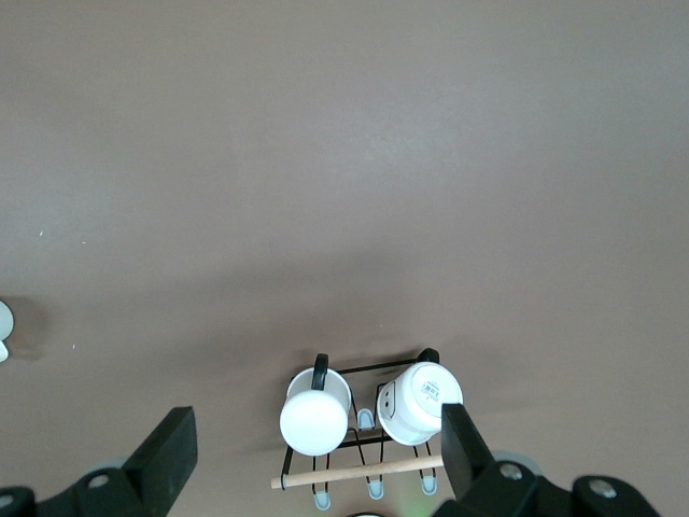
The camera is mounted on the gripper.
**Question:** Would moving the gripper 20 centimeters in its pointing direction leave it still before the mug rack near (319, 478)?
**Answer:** yes

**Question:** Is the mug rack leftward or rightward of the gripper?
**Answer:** left

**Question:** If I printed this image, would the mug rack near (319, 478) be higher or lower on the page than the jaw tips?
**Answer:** lower

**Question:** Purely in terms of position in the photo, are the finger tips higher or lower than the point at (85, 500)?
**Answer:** higher

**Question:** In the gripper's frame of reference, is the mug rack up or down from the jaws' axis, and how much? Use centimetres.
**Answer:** 25.2 centimeters down

